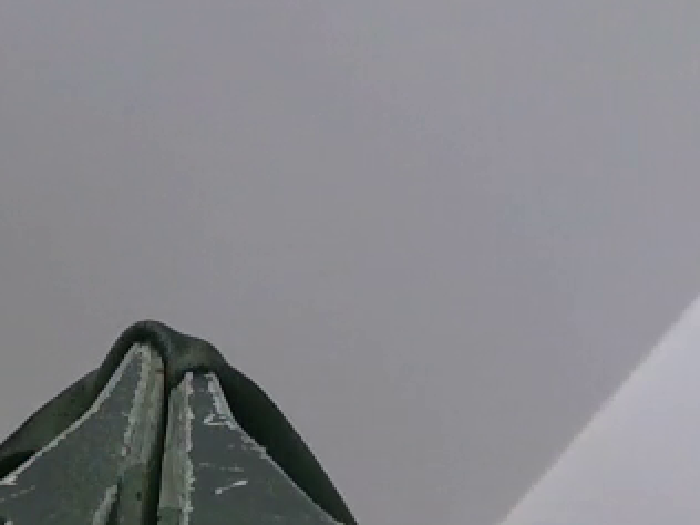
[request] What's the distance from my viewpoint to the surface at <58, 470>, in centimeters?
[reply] 8.8 centimeters.
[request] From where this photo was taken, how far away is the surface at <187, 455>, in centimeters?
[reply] 9.4 centimeters.
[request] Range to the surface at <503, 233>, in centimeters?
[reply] 88.4 centimeters.
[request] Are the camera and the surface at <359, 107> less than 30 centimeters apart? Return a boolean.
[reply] False
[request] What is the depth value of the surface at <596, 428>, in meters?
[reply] 1.083 meters.
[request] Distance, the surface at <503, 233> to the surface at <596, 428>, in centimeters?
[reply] 33.1 centimeters.
